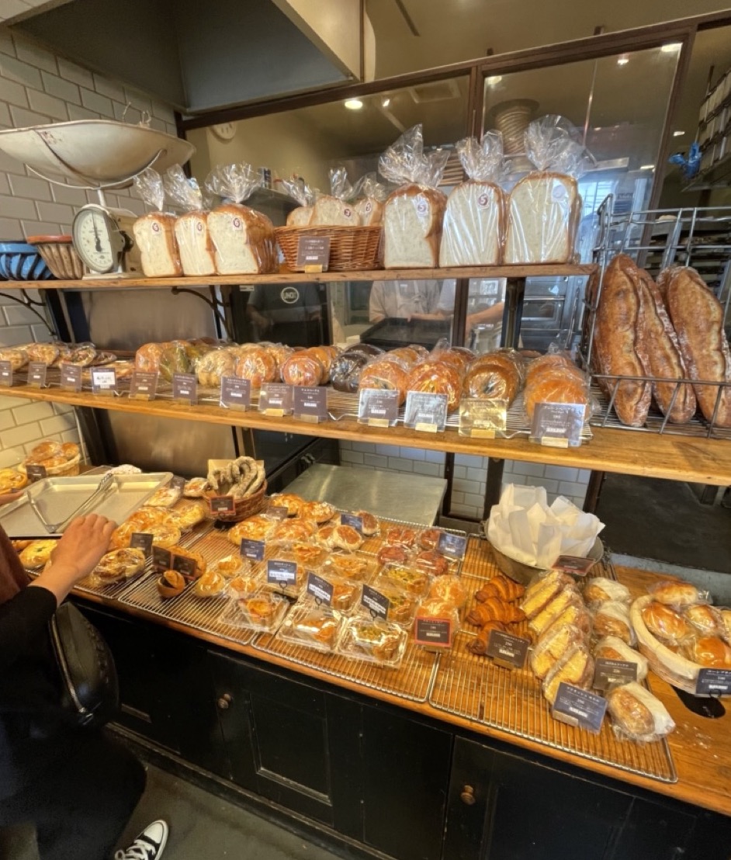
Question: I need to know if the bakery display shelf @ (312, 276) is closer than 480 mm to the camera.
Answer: No

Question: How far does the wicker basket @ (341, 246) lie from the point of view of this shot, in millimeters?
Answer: 902 mm

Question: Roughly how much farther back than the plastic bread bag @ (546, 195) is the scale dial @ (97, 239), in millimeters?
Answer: 341 mm

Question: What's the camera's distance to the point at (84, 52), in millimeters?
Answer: 1450 mm

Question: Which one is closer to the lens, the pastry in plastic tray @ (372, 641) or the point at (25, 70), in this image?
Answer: The pastry in plastic tray @ (372, 641)

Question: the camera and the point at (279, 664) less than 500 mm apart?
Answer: No

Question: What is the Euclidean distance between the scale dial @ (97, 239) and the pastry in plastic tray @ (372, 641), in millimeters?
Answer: 1062 mm

